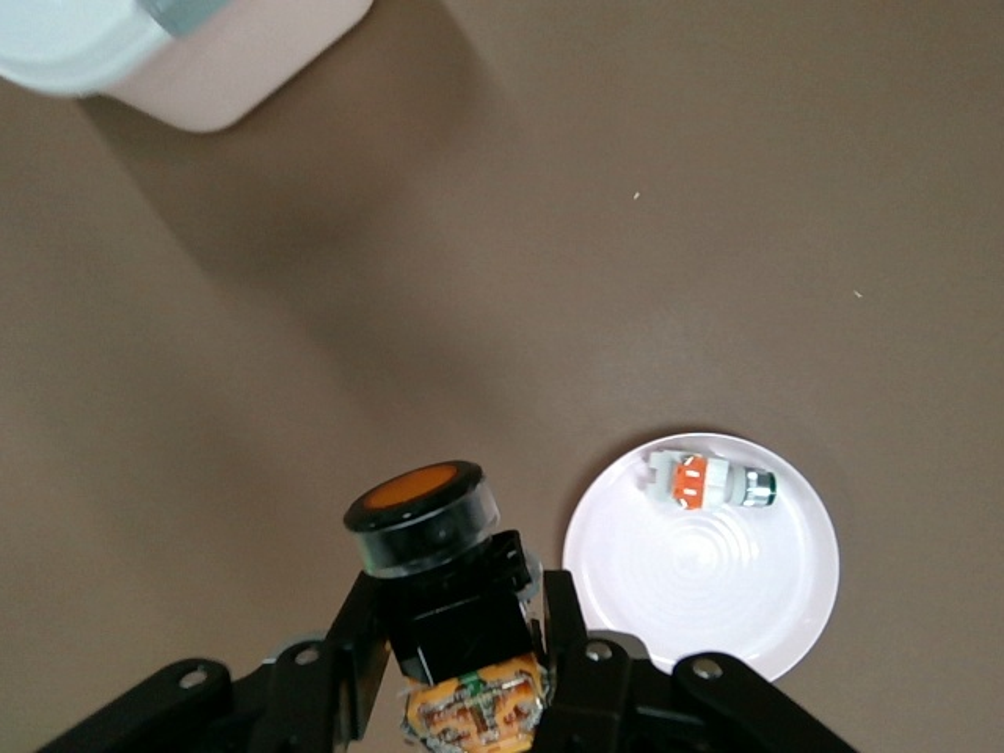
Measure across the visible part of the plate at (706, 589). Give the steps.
Physical size ≈ 18.4 cm
Opposite edges: (565, 541), (839, 565)
Size in pixels = sqrt((839 - 565)^2 + (565 - 541)^2) = 275 px
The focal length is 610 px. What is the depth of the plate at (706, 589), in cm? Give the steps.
Distance from the camera = focal length * physical size / size in pixels = 610 * 18.4 / 275 = 40.8 cm
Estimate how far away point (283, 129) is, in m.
0.439
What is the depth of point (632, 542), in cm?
42.8
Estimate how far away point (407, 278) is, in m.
0.436
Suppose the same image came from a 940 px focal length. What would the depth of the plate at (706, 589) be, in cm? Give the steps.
Distance from the camera = focal length * physical size / size in pixels = 940 * 18.4 / 275 = 62.9 cm
